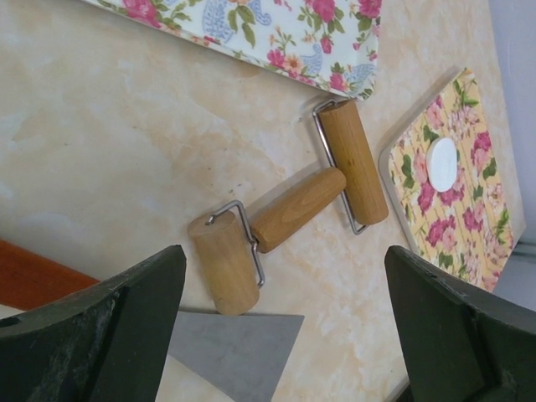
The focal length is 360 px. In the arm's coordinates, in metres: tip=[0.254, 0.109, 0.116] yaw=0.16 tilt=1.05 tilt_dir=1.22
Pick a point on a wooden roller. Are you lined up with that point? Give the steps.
Wooden roller: pixel (340, 119)
Where the gripper would land, going straight down: (199, 237)
Offset right in the picture ≈ 0.119 m
Offset up in the picture ≈ 0.085 m
Picture right, in the arm's axes = (cos(yaw), sin(yaw)) = (cos(0.16), sin(0.16)) = (0.987, 0.159)
Picture up, in the arm's axes = (-sin(yaw), cos(yaw)) = (-0.159, 0.987)
Move = offset right × picture right + offset up × picture up = 0.119 × (0.987, 0.159) + 0.085 × (-0.159, 0.987) = (0.104, 0.103) m
Goal = tip + move = (0.254, 0.109) + (0.104, 0.103) = (0.358, 0.212) m
Distance to move = √(0.104² + 0.103²) = 0.146 m
Lined up (within 0.02 m)? 0.146 ≥ 0.02, so no
